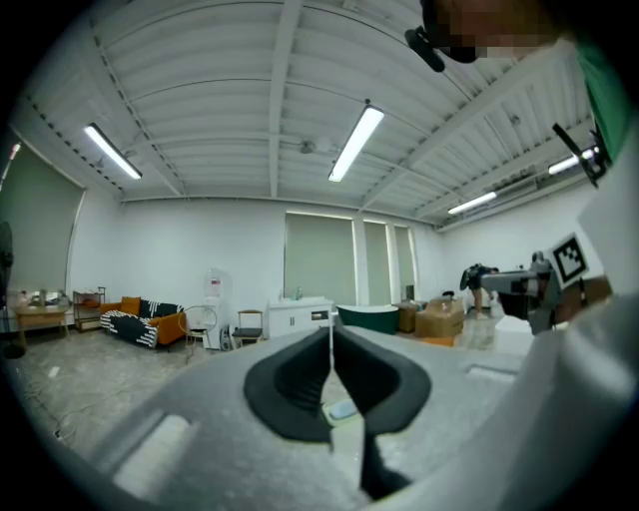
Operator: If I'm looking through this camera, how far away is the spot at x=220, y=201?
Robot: Its depth is about 2.48 m.
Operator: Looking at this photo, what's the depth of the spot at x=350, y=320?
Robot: Looks like 2.30 m.
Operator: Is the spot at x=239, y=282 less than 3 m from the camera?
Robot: Yes.
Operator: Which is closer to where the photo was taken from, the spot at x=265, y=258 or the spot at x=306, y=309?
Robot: Looks like the spot at x=306, y=309.
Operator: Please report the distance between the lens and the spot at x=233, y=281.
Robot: The camera is 2.35 m from the spot at x=233, y=281.
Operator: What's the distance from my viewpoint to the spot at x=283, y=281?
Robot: That's 2.65 m.
